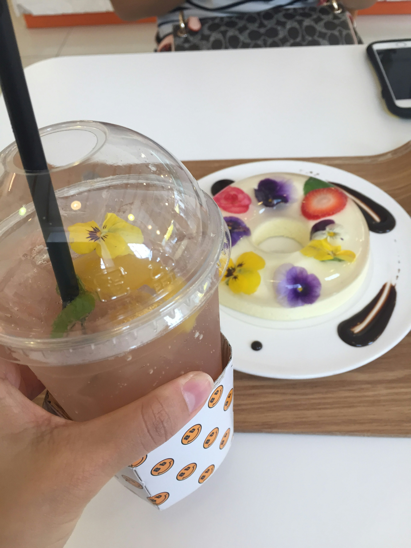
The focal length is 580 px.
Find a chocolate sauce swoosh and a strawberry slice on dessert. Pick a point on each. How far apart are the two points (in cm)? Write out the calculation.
Chocolate sauce swoosh: at (371, 211), depth: about 52.2 cm
Strawberry slice on dessert: at (323, 202), depth: about 50.1 cm
Offset across the image: about 4.8 cm
Depth offset = 52.2 - 50.1 = 2.1 cm
Distance = sqrt(offset across the image^2 + depth offset^2) = sqrt(4.8^2 + 2.1^2) = 5.2 cm
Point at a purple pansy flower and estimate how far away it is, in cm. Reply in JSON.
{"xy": [296, 286], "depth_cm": 45.5}
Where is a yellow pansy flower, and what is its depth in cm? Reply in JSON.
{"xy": [104, 237], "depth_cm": 30.0}
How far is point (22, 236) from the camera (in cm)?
32.4
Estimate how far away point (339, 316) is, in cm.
45.3
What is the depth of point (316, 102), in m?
0.648
